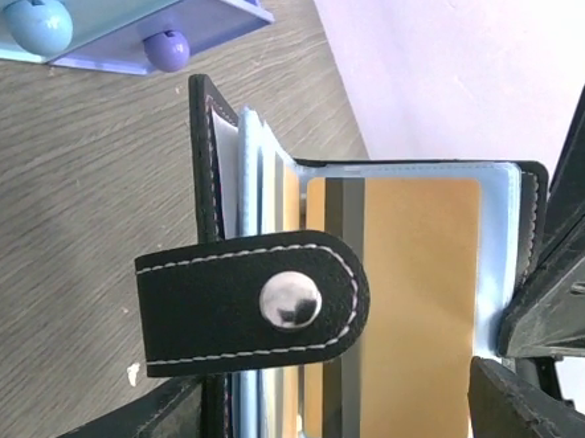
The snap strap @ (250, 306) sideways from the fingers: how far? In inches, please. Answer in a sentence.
The arm's lateral step to align the jaws with the snap strap @ (250, 306) is 0.6 in left.

